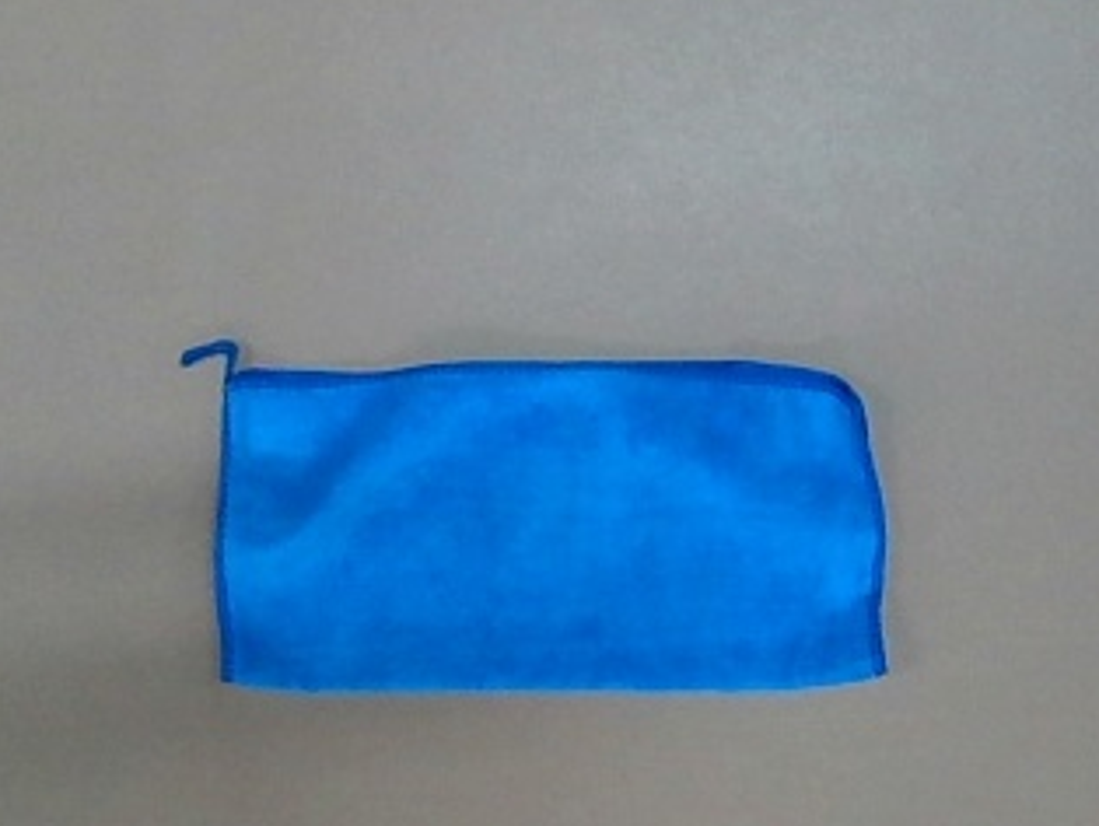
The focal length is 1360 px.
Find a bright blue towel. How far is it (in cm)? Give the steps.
Pixel: (460, 523)
Edge pixels: (218, 518), (883, 518)
Span in pixels = 883 − 218 = 665 px
Real span ≈ 29.8 cm
Distance = focal length × real span / span in pixels = 1360 × 29.8 / 665 = 60.9 cm
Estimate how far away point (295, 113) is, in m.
0.595
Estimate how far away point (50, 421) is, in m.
0.610
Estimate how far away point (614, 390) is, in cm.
60.4
